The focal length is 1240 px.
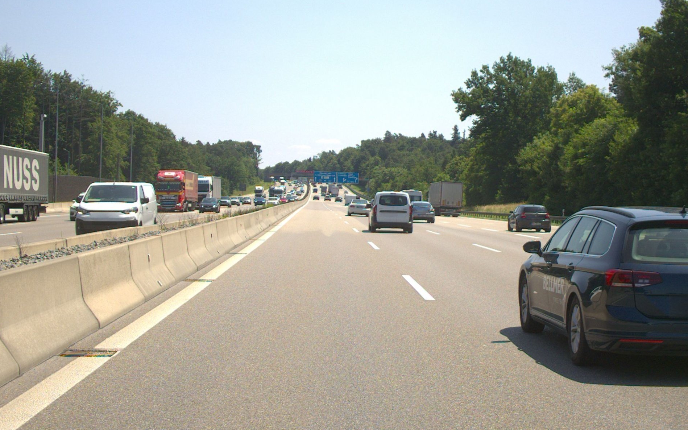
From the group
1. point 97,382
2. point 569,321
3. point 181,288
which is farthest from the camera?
point 181,288

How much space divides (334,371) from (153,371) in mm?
1584

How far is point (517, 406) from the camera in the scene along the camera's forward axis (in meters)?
9.09

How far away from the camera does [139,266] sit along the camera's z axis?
55.5ft

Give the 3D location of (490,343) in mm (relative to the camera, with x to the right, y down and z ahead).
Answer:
(1557, 1351, 13200)

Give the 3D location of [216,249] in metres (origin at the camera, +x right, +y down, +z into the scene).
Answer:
(-2.79, 0.76, 27.12)

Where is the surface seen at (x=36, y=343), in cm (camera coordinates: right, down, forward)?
(-270, 112, 1087)

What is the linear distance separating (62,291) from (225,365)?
2.08 m

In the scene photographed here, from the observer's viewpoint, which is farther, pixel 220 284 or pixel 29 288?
pixel 220 284

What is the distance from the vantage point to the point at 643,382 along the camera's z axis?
9498 millimetres

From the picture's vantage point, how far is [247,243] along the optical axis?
117ft

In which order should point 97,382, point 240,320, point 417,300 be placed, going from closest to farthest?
point 97,382
point 240,320
point 417,300

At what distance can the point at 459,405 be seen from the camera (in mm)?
9296

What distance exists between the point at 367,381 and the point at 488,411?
157cm

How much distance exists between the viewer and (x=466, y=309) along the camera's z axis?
1719cm

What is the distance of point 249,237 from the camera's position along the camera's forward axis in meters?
37.2

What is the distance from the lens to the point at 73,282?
41.8 feet

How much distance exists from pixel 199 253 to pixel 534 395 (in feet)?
49.0

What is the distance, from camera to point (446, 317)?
15.8 m

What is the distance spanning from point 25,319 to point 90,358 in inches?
40.9

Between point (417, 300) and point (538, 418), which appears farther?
point (417, 300)

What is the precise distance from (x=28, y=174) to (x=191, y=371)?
57.8 metres

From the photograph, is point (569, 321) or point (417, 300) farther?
point (417, 300)
